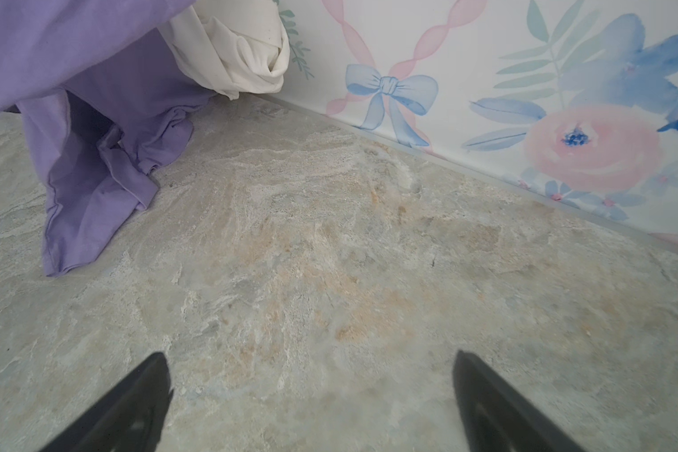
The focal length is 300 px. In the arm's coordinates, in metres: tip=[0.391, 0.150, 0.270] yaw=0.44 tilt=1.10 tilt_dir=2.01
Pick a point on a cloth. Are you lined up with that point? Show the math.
Cloth: pixel (33, 3)
Spot straight below the gripper: (306, 412)
Error right in the image ≈ -0.197 m
Error up in the image ≈ 0.218 m
Image right, in the arm's axes = (cos(yaw), sin(yaw)) = (cos(0.44), sin(0.44)) = (0.905, 0.426)
Image up, in the arm's axes = (-sin(yaw), cos(yaw)) = (-0.426, 0.905)
Move = error right × image right + error up × image up = -0.197 × (0.905, 0.426) + 0.218 × (-0.426, 0.905) = (-0.271, 0.113) m
Target = tip + move = (0.391, 0.150) + (-0.271, 0.113) = (0.120, 0.263) m
Distance to move = √((-0.271)² + 0.113²) = 0.294 m
Lined up (within 0.02 m)? 0.294 ≥ 0.02, so no
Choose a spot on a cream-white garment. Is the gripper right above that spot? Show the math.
Cream-white garment: pixel (226, 36)
Spot straight below the gripper: (306, 412)
Error right in the image ≈ -0.096 m
Error up in the image ≈ 0.334 m
Image right, in the arm's axes = (cos(yaw), sin(yaw)) = (cos(0.44), sin(0.44)) = (0.905, 0.426)
Image up, in the arm's axes = (-sin(yaw), cos(yaw)) = (-0.426, 0.905)
Move = error right × image right + error up × image up = -0.096 × (0.905, 0.426) + 0.334 × (-0.426, 0.905) = (-0.229, 0.261) m
Target = tip + move = (0.391, 0.150) + (-0.229, 0.261) = (0.162, 0.411) m
Distance to move = √((-0.229)² + 0.261²) = 0.347 m
Lined up (within 0.02 m)? 0.347 ≥ 0.02, so no
